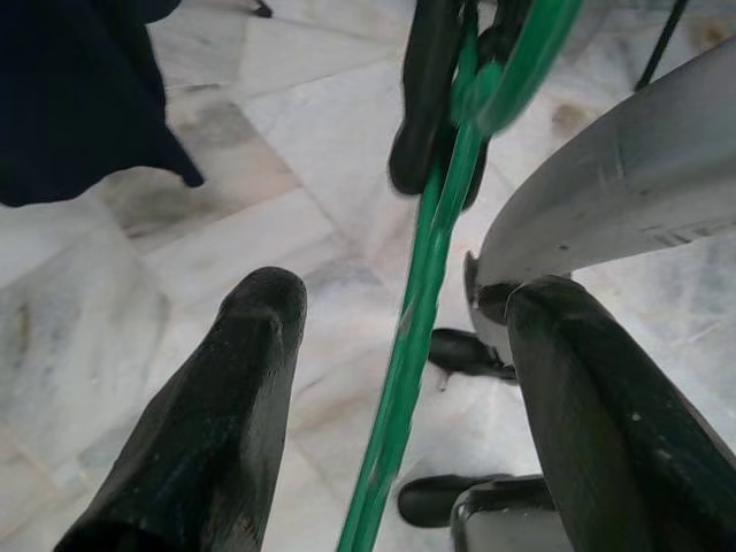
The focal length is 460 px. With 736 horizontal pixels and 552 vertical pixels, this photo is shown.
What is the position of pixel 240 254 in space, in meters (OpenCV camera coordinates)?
(-0.227, -0.038, 0.804)

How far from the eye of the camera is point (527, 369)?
9.2 cm

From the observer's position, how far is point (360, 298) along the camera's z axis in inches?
30.65

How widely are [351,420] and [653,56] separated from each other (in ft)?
3.051

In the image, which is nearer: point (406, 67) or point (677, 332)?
point (406, 67)

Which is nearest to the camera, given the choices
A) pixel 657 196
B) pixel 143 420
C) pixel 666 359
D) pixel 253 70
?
pixel 143 420

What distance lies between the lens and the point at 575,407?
71mm

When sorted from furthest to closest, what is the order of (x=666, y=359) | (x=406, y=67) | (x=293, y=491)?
(x=666, y=359), (x=293, y=491), (x=406, y=67)

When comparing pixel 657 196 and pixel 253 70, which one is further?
pixel 253 70

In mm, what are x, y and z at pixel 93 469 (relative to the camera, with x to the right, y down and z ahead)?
(-420, 293, 689)

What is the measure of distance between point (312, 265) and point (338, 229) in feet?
0.265

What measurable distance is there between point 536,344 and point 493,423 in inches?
27.02

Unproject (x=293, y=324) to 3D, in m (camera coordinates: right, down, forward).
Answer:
(-0.014, 0.009, 0.086)

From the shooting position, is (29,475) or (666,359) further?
(666,359)

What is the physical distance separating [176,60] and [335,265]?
21.41 inches

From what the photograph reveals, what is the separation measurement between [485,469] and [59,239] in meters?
0.829

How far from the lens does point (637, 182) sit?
24.9 cm

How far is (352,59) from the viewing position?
0.930 m

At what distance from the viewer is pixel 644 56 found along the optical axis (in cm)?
95.6

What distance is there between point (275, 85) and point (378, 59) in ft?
0.711

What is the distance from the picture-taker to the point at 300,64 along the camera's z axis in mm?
922

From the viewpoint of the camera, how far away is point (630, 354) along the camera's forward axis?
0.226 ft

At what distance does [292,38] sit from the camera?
3.084ft
